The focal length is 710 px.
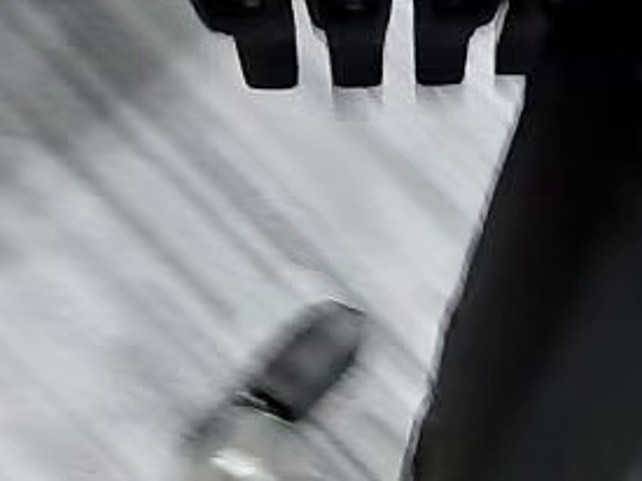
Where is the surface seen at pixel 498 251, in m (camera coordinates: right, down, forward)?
(0.015, 0.001, 0.060)

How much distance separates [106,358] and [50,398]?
0.174ft

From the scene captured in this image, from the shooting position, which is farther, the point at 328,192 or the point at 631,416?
the point at 328,192

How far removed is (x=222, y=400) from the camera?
64.0 cm

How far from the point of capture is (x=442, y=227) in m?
0.663

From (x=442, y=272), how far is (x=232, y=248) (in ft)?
0.636

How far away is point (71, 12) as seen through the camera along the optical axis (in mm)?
661

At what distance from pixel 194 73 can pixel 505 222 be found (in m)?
0.636

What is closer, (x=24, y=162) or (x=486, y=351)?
(x=486, y=351)

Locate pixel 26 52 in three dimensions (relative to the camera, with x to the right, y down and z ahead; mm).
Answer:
(-260, -169, 656)

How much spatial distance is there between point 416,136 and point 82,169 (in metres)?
0.303

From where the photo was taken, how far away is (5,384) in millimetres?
635

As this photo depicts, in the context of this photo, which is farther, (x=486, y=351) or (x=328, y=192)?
(x=328, y=192)

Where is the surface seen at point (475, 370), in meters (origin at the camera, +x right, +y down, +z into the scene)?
(0.014, 0.012, 0.064)

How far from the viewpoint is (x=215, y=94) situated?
2.172 ft

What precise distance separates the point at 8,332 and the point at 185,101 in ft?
0.809

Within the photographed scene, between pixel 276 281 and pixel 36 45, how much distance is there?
0.302 metres

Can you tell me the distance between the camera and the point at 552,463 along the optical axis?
0.204 ft

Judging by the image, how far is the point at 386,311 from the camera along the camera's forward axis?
65.2 cm

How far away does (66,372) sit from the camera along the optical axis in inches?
25.09

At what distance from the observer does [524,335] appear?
0.189 ft
